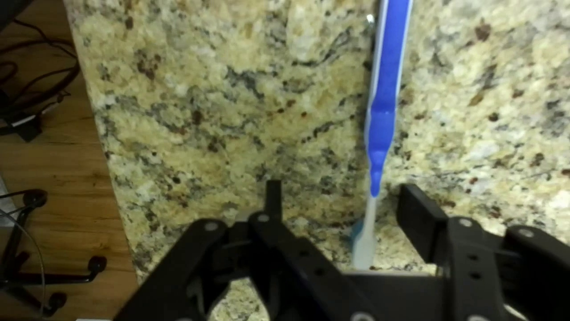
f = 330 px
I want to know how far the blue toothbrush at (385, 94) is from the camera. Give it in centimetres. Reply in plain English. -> The photo places the blue toothbrush at (385, 94) at a depth of 13.3 cm.
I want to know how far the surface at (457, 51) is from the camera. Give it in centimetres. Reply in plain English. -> The photo places the surface at (457, 51) at a depth of 13.1 cm.
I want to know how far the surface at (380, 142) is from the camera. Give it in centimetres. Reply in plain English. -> The photo places the surface at (380, 142) at a depth of 14.2 cm.
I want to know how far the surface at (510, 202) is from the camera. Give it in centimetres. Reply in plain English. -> The photo places the surface at (510, 202) at a depth of 16.4 cm.
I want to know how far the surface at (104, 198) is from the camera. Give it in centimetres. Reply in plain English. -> The photo places the surface at (104, 198) at a depth of 131.2 cm.
